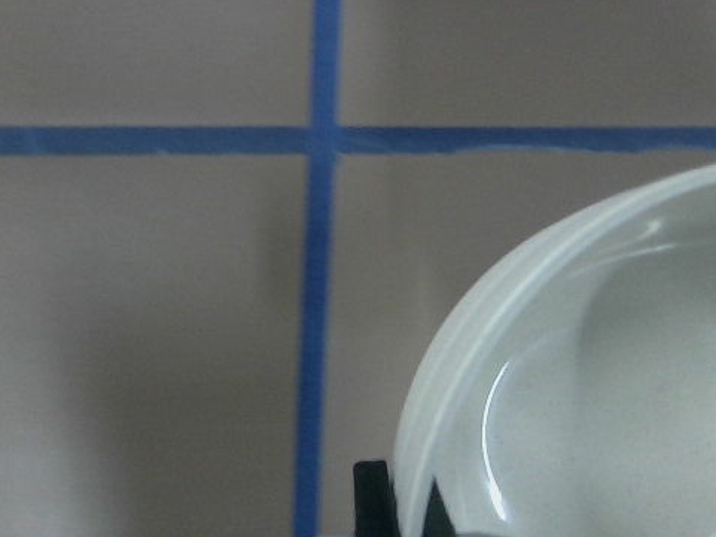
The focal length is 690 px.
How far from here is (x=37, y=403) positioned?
0.807ft

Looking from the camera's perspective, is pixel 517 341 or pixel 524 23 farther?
pixel 524 23

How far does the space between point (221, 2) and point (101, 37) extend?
0.139ft

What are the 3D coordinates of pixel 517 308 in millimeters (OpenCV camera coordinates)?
(38, 10, 165)

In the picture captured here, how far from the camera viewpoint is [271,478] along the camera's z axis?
0.866ft

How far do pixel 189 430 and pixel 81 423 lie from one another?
0.128ft

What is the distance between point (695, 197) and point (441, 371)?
7.0 cm

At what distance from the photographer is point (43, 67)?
230 millimetres

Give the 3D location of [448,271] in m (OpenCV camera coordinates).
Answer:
(0.034, 0.001, 0.263)

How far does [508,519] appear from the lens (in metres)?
0.19

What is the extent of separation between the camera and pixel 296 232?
0.827 feet

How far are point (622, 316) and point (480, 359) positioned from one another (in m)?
0.05

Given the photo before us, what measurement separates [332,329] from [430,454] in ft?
0.35

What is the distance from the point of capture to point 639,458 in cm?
19.3

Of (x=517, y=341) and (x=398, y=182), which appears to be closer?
(x=517, y=341)

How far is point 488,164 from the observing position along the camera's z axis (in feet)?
0.85

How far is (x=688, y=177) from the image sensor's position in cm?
15.2

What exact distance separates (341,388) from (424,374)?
0.320 feet

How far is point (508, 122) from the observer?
0.26 m

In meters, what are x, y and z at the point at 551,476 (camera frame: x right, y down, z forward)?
(0.053, 0.058, 0.193)
